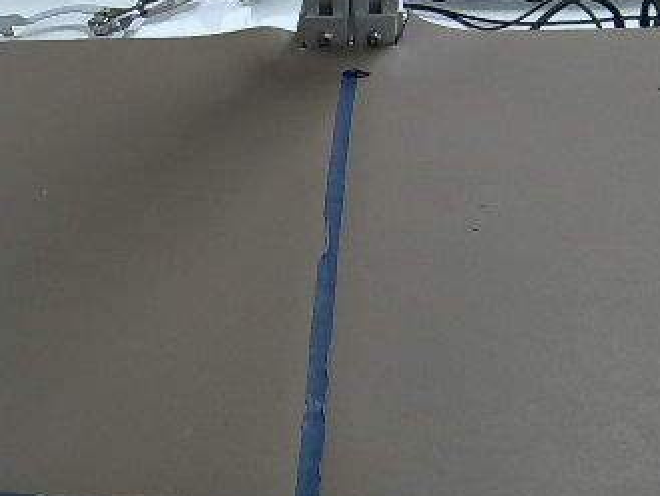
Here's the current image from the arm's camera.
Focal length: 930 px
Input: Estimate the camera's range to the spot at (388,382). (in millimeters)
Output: 415
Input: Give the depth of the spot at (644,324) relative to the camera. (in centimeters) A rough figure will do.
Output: 44
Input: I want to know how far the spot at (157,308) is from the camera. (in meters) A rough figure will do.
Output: 0.45
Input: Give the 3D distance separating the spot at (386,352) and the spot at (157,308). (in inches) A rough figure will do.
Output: 5
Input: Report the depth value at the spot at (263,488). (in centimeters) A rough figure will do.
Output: 37
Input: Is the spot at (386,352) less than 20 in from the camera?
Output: Yes
